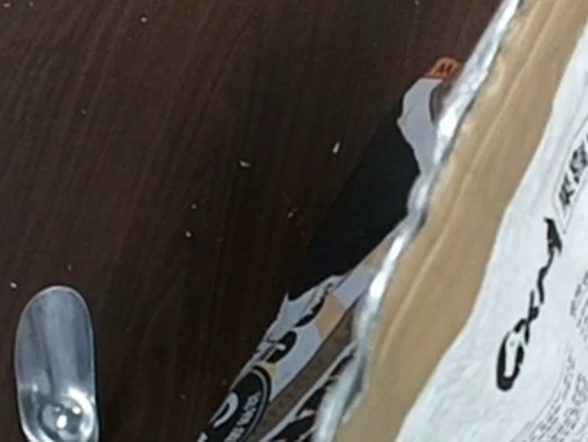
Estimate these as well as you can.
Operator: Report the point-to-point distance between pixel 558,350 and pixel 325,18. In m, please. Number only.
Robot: 0.409
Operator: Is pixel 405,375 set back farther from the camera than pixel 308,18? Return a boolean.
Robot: false
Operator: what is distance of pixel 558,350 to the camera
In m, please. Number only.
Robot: 0.138
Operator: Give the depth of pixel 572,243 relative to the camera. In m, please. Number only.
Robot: 0.135
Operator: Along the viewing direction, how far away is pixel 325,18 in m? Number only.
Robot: 0.490
